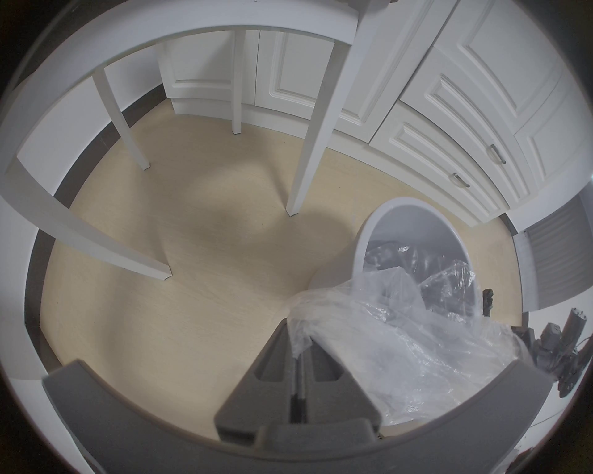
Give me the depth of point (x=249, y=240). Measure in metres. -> 0.357
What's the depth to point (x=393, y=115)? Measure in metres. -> 0.348
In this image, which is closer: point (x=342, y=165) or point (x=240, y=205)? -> point (x=240, y=205)
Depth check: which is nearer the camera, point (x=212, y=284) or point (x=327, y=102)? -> point (x=327, y=102)
